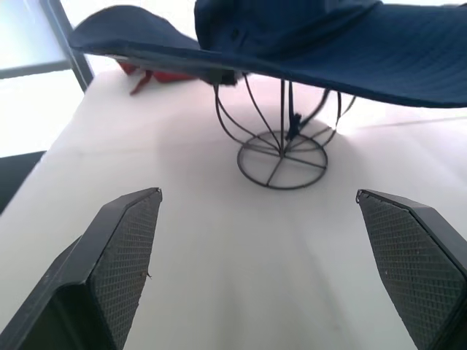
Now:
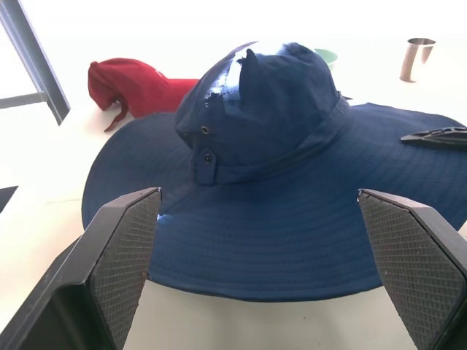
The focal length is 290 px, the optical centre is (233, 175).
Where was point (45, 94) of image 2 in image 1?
[73, 61]
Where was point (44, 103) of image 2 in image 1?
[71, 70]
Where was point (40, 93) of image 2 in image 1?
[68, 60]
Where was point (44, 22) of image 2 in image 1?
out of view
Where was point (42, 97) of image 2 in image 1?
[69, 64]
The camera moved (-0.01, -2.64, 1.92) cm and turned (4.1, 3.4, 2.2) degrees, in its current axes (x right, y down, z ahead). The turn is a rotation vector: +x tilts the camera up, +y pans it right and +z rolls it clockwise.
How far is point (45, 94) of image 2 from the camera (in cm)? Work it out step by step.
Same point in image 1: (73, 61)
Lens distortion: small
With the camera's turn undone = (73, 61) rotated by (-4.1, -3.4, -2.2) degrees = (50, 87)
Parallax in y = 87 − 94 = -7 px, too small to triangulate
Estimated depth ≈ 85.1 cm
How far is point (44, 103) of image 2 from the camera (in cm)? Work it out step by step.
Same point in image 1: (71, 70)
Lens distortion: small
With the camera's turn undone = (71, 70) rotated by (-4.1, -3.4, -2.2) degrees = (48, 96)
Parallax in y = 96 − 103 = -7 px, too small to triangulate
Estimated depth ≈ 84.5 cm
